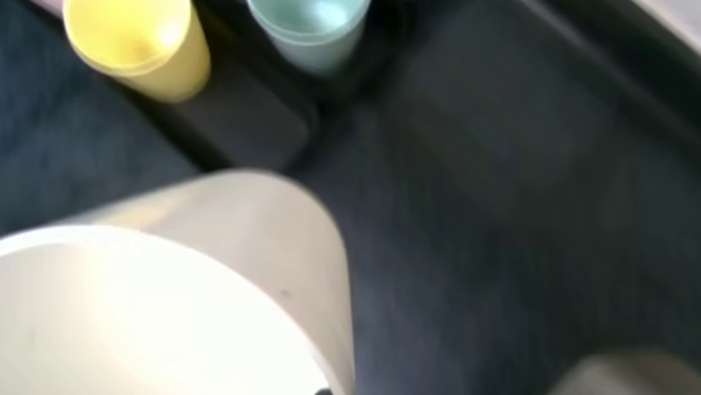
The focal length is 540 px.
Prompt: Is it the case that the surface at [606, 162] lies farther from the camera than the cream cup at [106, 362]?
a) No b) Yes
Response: b

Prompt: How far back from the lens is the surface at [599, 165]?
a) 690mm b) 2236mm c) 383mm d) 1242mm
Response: c

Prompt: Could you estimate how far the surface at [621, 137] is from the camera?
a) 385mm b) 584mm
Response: a

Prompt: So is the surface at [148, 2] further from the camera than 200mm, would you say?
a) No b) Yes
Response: b

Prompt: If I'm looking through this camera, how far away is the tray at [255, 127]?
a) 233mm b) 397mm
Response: b

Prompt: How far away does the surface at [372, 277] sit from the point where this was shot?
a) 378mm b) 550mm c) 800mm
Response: a

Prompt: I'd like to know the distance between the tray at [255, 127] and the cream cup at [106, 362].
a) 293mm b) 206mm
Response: a

